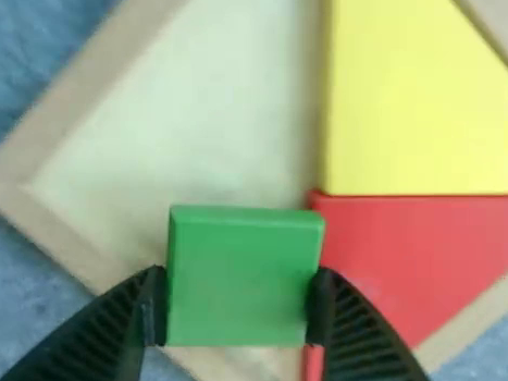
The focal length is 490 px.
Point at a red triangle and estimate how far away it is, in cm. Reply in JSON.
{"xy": [425, 255], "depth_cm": 12.1}
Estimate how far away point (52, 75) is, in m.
0.120
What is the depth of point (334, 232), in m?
0.120
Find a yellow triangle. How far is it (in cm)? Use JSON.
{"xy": [419, 81], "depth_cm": 11.1}
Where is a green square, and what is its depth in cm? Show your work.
Pixel: (245, 271)
Edge pixels: (167, 274), (309, 281)
Size in pixels = sqrt((309 - 167)**2 + (281 - 274)**2) = 142 px
Actual size ~ 3.3 cm
Depth = focal length * actual size / size in pixels = 490 * 3.3 / 142 = 11.4 cm
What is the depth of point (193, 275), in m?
0.111
